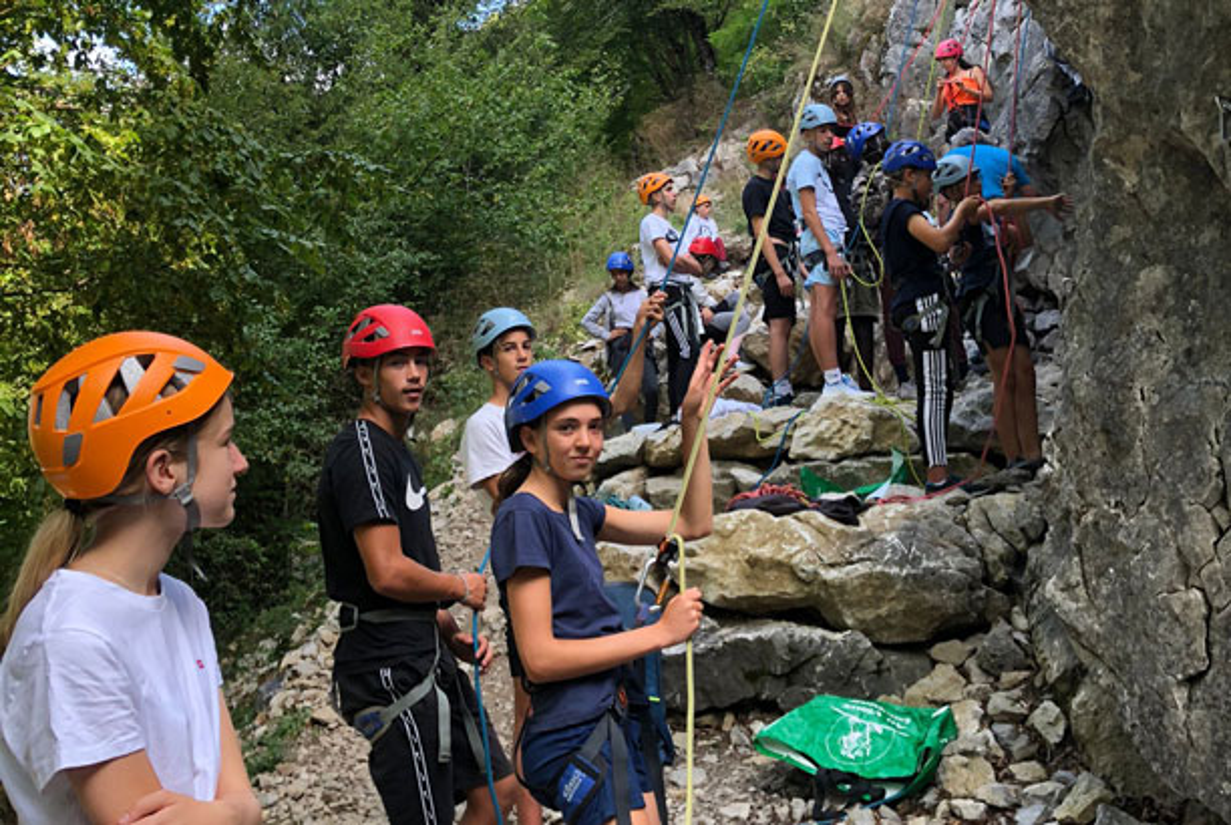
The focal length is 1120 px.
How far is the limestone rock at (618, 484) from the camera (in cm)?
806.2
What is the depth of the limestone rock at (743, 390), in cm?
983.6
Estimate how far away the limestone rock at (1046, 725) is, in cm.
483.6
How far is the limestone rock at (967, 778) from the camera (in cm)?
469.1
